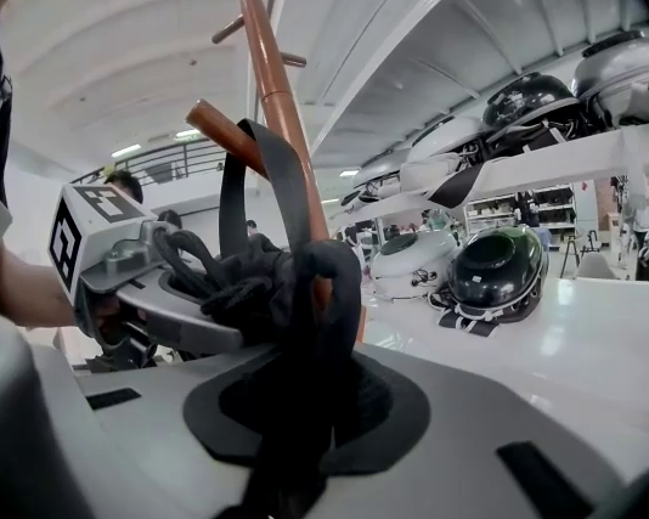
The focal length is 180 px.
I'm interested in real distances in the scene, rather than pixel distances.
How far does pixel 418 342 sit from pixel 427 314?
0.157 metres

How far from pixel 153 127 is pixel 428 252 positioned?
18.190ft

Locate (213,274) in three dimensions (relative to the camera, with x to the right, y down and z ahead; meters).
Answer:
(-0.071, 0.010, 0.106)

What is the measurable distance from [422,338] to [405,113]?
3.212 ft

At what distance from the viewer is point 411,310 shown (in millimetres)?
716

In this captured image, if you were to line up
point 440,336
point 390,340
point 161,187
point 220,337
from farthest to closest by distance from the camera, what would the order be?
point 161,187, point 390,340, point 440,336, point 220,337

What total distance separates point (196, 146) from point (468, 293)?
17.665 ft

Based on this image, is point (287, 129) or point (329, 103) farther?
point (329, 103)

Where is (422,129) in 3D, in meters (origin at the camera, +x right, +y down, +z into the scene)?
(0.629, -0.796, 0.931)

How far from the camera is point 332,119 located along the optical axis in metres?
0.682

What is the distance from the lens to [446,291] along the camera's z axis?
714 mm

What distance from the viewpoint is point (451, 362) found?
1.334 feet

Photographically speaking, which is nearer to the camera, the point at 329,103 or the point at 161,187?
the point at 329,103

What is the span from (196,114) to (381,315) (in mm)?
834

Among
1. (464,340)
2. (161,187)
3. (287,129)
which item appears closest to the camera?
(287,129)

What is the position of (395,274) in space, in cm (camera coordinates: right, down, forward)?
(30.6, 6.4, 77.3)

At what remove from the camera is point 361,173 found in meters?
0.811

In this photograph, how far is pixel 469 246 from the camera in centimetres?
59.1

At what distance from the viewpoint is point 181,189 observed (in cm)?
320.3

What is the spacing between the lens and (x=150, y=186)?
292.5cm

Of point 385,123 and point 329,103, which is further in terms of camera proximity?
point 329,103

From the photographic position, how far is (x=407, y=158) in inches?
23.00

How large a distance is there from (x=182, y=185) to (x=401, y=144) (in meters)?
4.319
